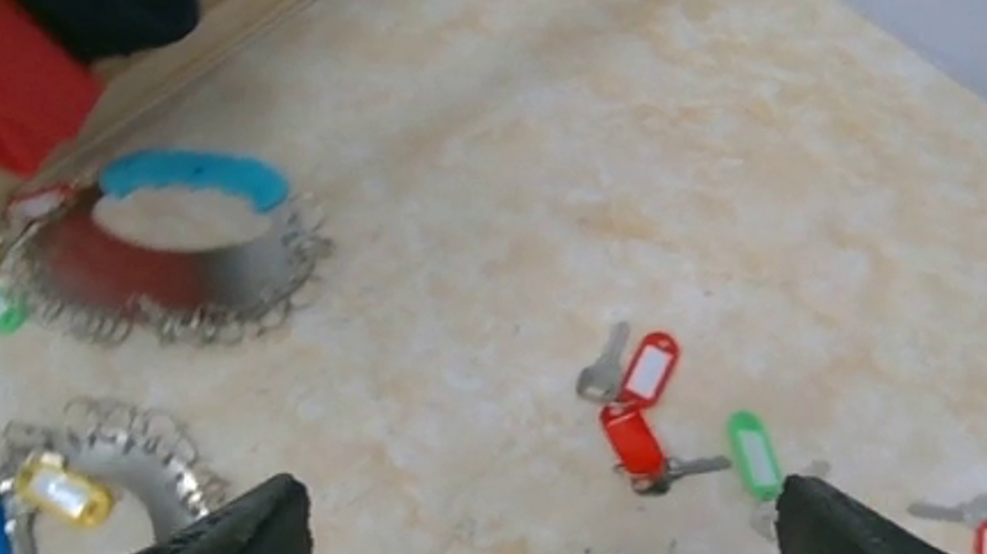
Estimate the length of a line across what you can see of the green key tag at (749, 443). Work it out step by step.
True size ≈ 4.9 cm
Edges: (739, 411), (768, 499)
Size in pixels = √((768 − 739)² + (499 − 411)²) = 93 px
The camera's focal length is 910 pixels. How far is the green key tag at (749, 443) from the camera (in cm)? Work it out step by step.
Depth = focal length × true size / size in pixels = 910 × 4.9 / 93 = 47.9 cm
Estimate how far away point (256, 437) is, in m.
0.47
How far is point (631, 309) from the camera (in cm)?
51.1
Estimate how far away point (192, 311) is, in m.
0.51
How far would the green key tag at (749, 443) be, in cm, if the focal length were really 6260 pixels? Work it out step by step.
Depth = focal length × true size / size in pixels = 6260 × 4.9 / 93 = 329.8 cm
